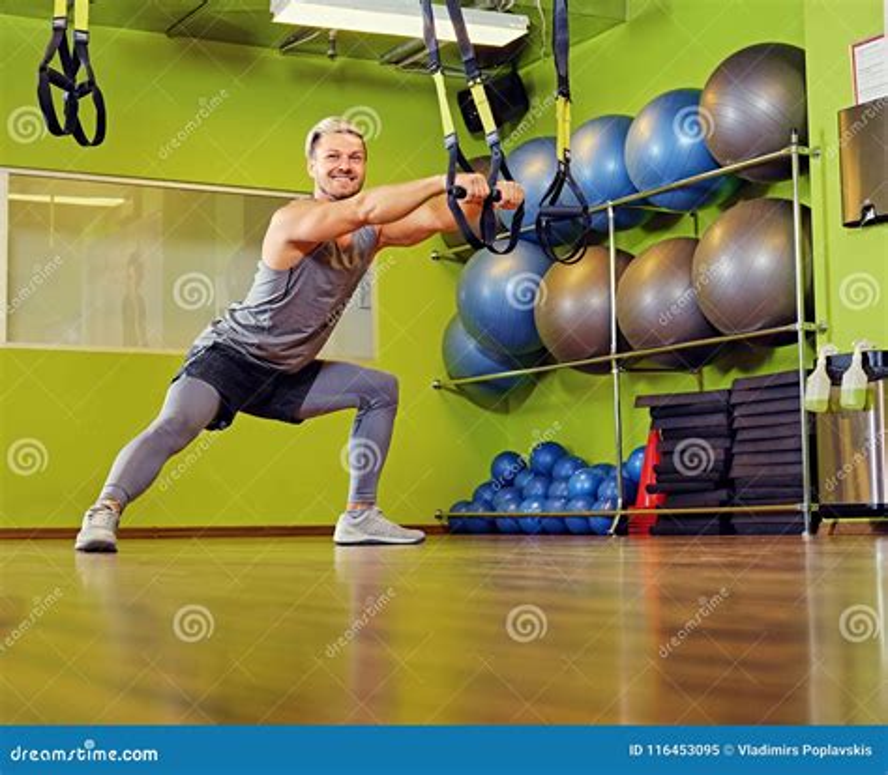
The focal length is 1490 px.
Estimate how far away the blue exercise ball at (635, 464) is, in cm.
645.3
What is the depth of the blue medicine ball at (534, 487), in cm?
702.9
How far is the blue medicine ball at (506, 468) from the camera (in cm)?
750.0
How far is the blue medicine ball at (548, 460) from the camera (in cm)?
719.7
